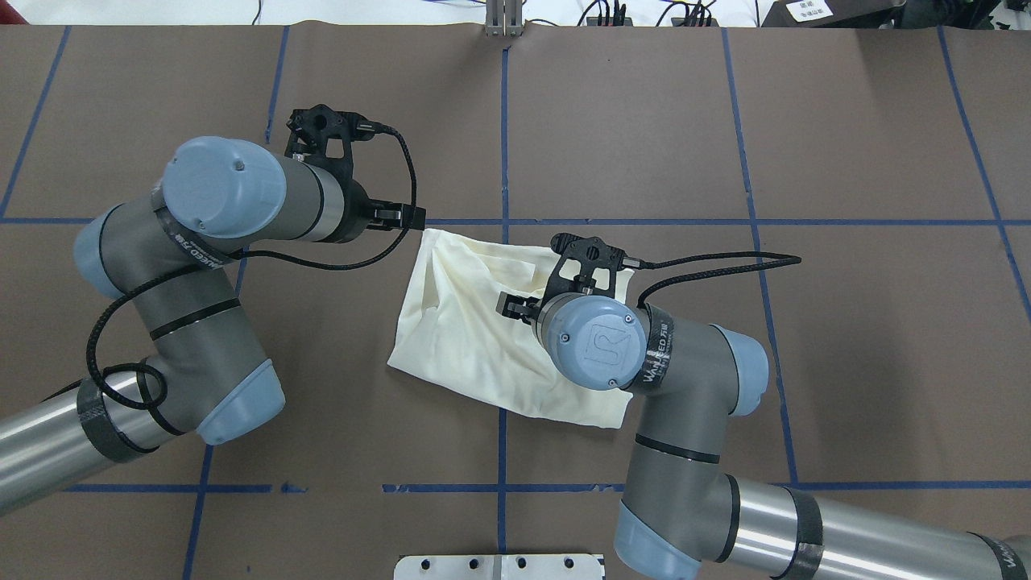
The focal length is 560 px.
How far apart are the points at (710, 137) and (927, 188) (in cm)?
36.1
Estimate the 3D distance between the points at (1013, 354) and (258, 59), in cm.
131.4
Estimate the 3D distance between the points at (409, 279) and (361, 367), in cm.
14.8
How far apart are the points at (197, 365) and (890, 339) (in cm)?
89.6
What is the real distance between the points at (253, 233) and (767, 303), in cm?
71.6
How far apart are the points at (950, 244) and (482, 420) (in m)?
0.786
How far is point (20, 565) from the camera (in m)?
0.709
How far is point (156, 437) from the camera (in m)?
0.473
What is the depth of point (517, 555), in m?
0.719
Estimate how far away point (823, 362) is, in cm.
82.4
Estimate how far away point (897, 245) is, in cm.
89.2
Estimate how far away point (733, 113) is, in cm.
97.7
